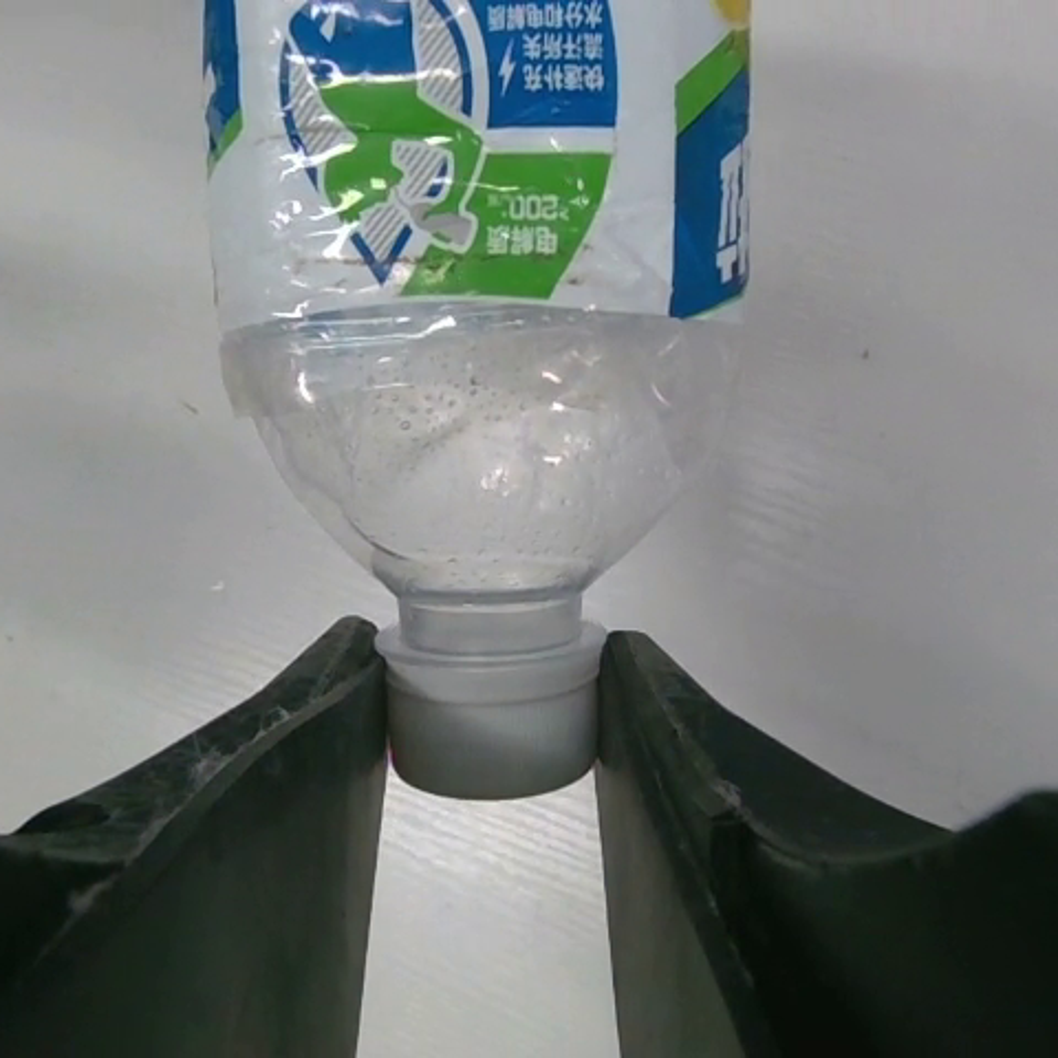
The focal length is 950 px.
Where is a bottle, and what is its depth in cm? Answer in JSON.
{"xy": [479, 153], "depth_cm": 9.5}
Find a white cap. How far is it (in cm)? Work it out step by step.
Pixel: (492, 666)
Edges: (490, 608), (497, 799)
Apparent span = sqrt((497 - 490)**2 + (799 - 608)**2) = 191 px
Physical span ~ 2.5 cm
Distance = focal length * physical span / apparent span = 950 * 2.5 / 191 = 12.4 cm
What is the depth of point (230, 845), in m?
0.066
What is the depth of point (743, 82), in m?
0.104
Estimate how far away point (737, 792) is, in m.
0.081
